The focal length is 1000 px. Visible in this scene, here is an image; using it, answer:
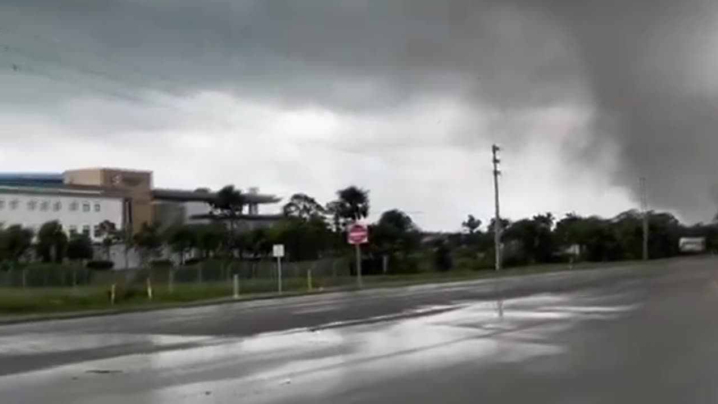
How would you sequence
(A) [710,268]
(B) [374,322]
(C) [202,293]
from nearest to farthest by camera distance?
(B) [374,322]
(C) [202,293]
(A) [710,268]

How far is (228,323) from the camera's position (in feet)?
78.7

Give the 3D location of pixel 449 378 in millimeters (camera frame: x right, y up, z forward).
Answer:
(1140, -2216, 12585)

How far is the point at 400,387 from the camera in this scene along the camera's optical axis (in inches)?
459

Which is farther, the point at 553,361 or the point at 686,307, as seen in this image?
the point at 686,307

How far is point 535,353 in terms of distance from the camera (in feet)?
50.4

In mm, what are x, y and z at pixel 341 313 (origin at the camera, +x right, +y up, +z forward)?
(-478, -3024, 27251)

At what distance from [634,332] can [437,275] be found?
1971 inches

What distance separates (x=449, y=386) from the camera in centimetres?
1184

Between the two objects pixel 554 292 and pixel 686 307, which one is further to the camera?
pixel 554 292

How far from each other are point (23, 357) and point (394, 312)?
38.4 ft

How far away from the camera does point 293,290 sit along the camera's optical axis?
4851 centimetres

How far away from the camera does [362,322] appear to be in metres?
23.5

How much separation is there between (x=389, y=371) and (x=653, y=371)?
3.42m

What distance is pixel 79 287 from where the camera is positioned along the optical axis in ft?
182

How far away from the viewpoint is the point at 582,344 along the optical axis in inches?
656

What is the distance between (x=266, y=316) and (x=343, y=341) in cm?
900

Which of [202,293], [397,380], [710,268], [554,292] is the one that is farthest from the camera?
[710,268]

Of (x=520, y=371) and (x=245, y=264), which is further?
(x=245, y=264)

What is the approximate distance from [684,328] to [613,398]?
960cm

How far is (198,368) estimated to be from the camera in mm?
14168

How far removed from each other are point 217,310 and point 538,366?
19164 mm

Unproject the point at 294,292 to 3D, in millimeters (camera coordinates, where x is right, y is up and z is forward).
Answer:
(-2939, -4162, 45943)
